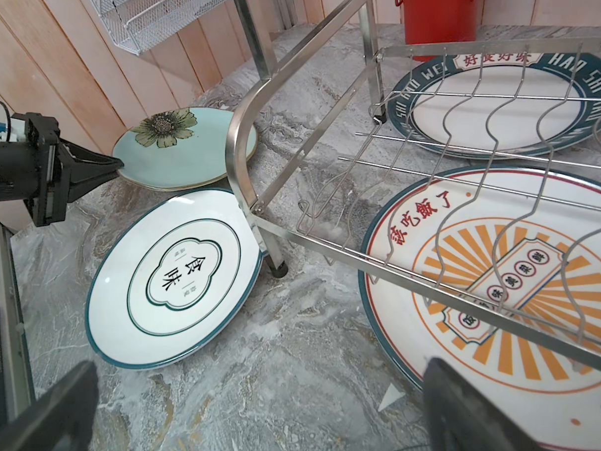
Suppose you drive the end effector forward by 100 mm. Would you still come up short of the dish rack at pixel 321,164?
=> Yes
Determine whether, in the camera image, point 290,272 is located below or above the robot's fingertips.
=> Above
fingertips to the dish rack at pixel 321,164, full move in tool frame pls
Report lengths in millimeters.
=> 79 mm to the right, 69 mm down, 310 mm forward
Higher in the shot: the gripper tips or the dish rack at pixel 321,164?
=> The dish rack at pixel 321,164
